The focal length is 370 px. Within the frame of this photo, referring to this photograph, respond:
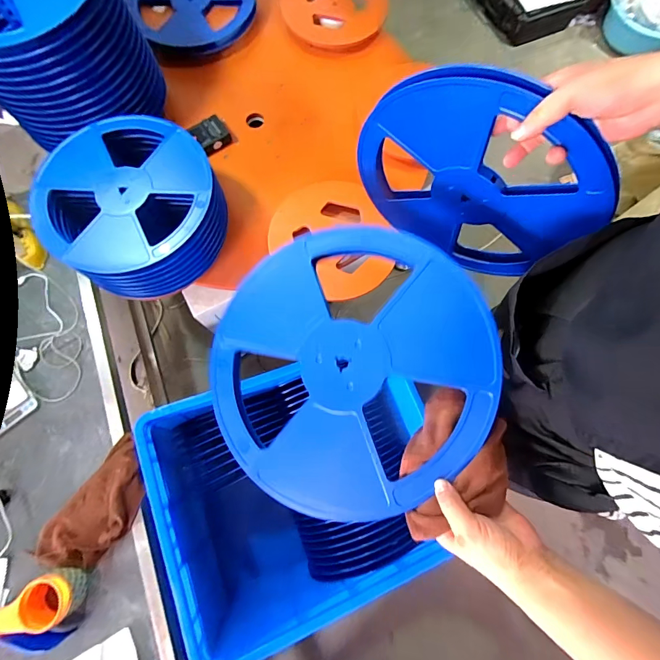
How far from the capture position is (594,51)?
1674mm

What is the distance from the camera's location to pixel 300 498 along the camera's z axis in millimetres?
398

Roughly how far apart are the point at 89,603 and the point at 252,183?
0.912 m

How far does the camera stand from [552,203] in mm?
422

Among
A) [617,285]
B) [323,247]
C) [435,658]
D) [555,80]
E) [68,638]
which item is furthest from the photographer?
[435,658]

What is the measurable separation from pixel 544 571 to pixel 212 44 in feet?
4.000

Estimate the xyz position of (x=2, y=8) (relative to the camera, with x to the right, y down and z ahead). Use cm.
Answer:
(-56.1, -55.2, 63.1)

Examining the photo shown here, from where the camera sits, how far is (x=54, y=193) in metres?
0.676

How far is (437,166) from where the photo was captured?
470mm

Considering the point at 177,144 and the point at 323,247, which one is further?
the point at 177,144

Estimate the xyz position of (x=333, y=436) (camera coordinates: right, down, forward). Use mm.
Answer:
(4, 118, 409)

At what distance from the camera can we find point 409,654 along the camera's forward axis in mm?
1072

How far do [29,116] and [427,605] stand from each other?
1588 millimetres

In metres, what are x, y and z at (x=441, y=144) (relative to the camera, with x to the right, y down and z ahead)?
(0.133, -0.222, 0.438)

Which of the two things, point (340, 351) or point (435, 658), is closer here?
point (340, 351)

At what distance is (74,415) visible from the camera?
768 millimetres

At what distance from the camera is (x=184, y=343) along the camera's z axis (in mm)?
1272

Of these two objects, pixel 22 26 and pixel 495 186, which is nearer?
pixel 495 186

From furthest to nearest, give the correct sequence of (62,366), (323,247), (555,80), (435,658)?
1. (435,658)
2. (62,366)
3. (323,247)
4. (555,80)

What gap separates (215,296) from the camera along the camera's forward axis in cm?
86.7

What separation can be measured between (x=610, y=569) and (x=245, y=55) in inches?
70.34

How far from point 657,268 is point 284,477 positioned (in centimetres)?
36.9

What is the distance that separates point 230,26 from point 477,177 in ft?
2.986
